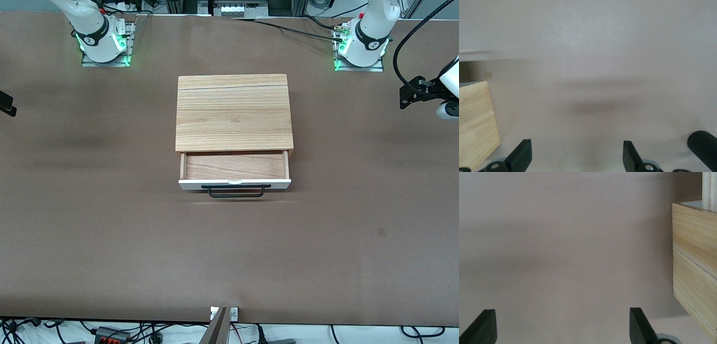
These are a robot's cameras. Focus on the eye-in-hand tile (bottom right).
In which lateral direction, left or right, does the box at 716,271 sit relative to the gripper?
Right
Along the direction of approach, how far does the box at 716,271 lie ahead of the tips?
Roughly 9.6 in
